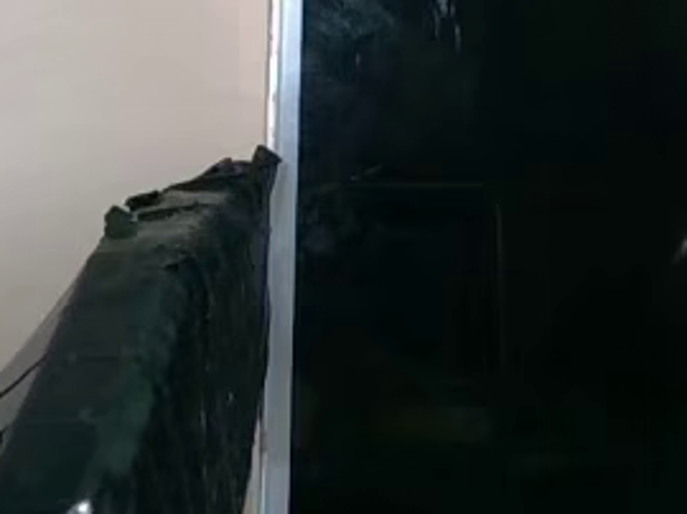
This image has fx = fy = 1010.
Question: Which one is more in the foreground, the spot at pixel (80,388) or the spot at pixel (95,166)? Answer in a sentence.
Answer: Looking at the spot at pixel (80,388) and the spot at pixel (95,166), what sits nearer the lens is the spot at pixel (80,388).

